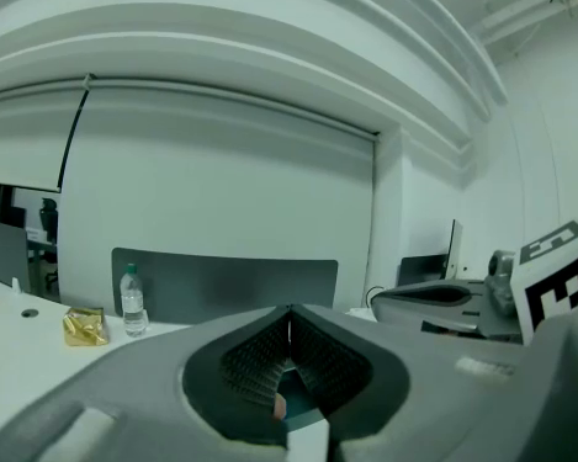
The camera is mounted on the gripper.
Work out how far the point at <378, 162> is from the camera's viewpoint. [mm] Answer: It's 1109 millimetres away.
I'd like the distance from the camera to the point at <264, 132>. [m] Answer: It's roughly 0.878 metres from the lens.
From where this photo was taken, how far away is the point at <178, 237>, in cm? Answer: The depth is 77.3 centimetres.
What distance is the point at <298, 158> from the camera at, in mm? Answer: Roughly 949 millimetres from the viewpoint.
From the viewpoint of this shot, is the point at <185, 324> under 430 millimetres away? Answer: no
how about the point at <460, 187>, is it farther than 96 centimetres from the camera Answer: yes
